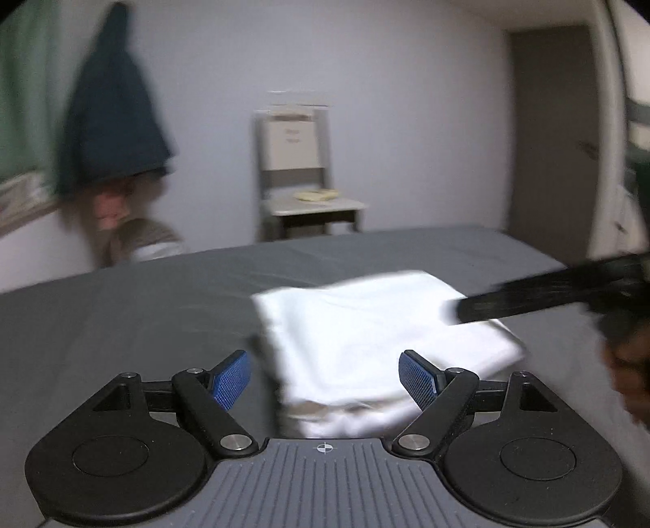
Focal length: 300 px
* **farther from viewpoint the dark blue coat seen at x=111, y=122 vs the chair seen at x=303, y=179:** the chair
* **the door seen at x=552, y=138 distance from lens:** 5 feet
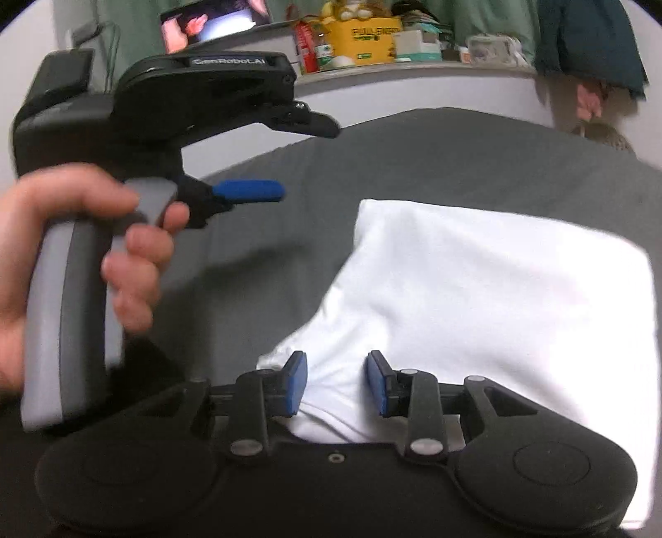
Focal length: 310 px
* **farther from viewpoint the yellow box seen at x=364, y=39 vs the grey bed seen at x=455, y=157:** the yellow box
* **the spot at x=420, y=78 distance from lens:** 2 feet
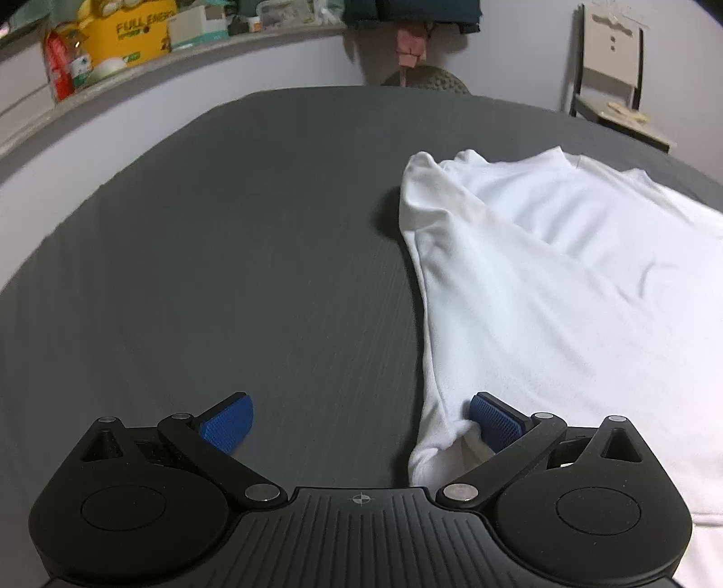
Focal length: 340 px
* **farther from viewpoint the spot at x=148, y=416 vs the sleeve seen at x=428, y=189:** the sleeve seen at x=428, y=189
